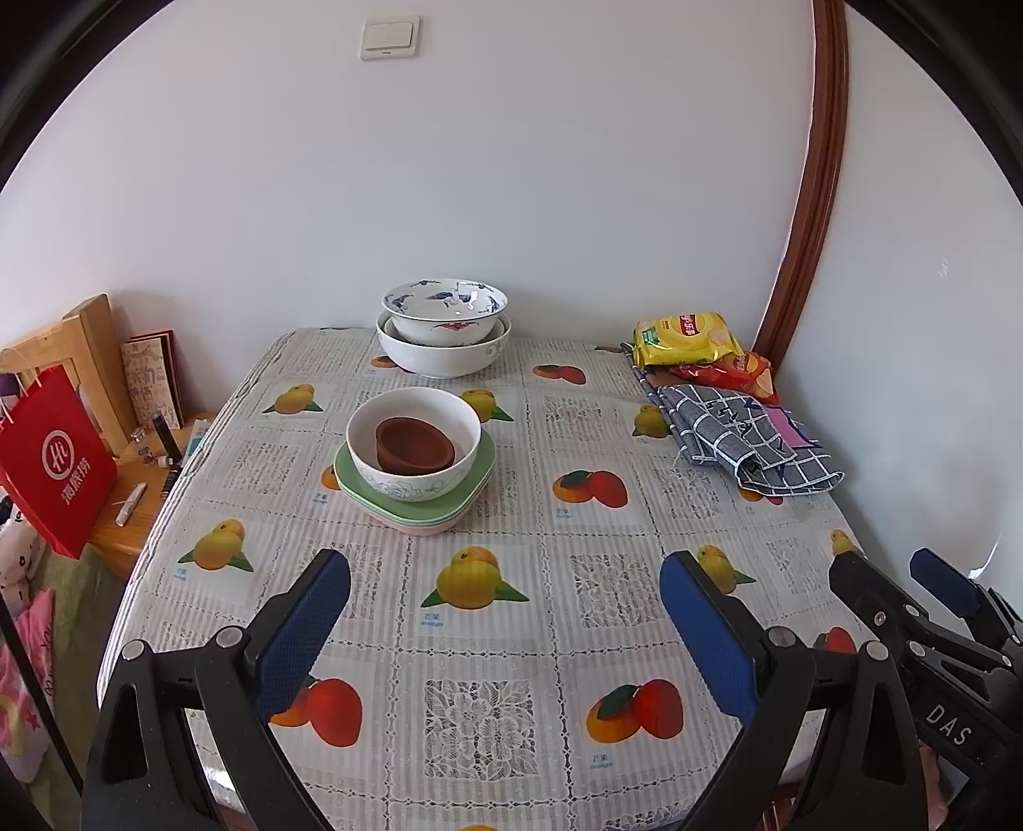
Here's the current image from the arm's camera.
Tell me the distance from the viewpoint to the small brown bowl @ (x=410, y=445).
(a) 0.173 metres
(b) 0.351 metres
(b) 0.351 metres

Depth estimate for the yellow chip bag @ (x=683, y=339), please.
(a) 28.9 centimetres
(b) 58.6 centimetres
(b) 58.6 centimetres

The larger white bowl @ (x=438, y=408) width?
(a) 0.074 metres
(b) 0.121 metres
(b) 0.121 metres

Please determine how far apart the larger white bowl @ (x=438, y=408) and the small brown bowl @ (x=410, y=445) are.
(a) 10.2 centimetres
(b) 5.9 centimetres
(b) 5.9 centimetres

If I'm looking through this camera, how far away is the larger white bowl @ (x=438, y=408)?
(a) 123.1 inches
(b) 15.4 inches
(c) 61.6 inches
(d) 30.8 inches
(b) 15.4 inches

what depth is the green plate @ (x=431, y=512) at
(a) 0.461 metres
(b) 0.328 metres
(b) 0.328 metres

